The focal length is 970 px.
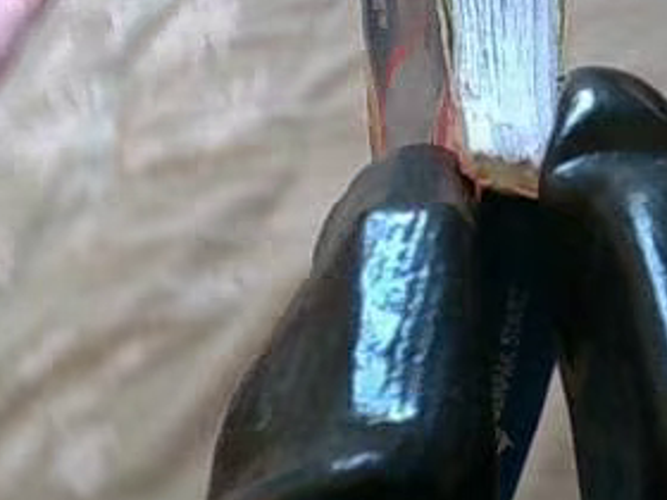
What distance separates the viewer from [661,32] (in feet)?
1.435

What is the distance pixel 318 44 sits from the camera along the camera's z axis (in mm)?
559

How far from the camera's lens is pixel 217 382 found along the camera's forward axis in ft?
1.451

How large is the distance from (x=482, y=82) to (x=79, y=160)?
535 mm

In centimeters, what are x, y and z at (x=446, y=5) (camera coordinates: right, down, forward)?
(1.2, -2.6, 10.2)

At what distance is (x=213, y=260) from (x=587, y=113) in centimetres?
41.8

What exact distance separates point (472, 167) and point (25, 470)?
1.399 feet

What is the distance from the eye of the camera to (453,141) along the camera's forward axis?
9.0 cm

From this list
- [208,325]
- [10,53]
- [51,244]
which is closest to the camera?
[208,325]

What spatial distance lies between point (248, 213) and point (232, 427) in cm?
42.9

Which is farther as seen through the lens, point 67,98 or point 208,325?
point 67,98

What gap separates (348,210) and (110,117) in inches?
22.04

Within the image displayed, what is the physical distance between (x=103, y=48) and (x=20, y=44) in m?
0.083

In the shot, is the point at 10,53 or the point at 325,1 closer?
the point at 325,1

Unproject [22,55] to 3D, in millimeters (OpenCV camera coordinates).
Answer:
(-214, -136, 707)

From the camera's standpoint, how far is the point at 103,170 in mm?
584

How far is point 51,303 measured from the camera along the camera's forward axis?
1.745ft

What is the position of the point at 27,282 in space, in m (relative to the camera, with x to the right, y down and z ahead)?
(-0.164, 0.017, 0.553)

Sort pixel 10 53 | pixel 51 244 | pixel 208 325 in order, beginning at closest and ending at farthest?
pixel 208 325 → pixel 51 244 → pixel 10 53

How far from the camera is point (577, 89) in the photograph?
87 mm

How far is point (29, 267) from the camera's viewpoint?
559 millimetres

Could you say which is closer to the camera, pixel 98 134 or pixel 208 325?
pixel 208 325

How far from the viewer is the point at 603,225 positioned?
0.229ft
